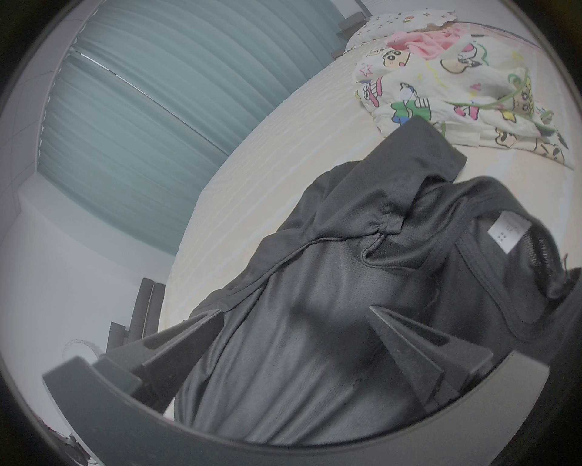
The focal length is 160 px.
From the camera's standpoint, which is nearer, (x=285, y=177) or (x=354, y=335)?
(x=354, y=335)

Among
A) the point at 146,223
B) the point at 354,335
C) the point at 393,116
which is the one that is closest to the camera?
the point at 354,335

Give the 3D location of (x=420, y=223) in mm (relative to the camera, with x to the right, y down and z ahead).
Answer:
(92, -7, 91)

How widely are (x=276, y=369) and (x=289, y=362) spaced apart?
0.02 m

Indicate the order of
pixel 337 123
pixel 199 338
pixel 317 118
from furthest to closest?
pixel 317 118
pixel 337 123
pixel 199 338

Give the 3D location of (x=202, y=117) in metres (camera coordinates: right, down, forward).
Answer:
(-0.739, -0.971, 1.029)

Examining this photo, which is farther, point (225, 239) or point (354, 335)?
point (225, 239)

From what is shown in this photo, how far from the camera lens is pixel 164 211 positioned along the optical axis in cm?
149.9

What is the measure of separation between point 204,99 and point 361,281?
1582 millimetres

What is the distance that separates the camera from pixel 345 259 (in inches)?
4.82

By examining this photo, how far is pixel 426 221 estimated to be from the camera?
8.9 centimetres

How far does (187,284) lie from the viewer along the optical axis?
0.39 m

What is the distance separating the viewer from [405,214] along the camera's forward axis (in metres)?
0.10

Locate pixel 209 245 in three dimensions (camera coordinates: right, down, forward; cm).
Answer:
(-21.0, 3.3, 38.1)

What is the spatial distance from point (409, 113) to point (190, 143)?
62.87 inches

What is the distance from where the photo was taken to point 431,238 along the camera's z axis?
0.08m

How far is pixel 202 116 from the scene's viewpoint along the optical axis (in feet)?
3.34

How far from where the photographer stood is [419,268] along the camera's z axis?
82 millimetres

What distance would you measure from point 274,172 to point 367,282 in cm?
28.4

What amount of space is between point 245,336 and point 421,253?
18.6 centimetres

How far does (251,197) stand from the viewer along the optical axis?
1.092 ft

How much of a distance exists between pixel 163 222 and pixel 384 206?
7.176 ft
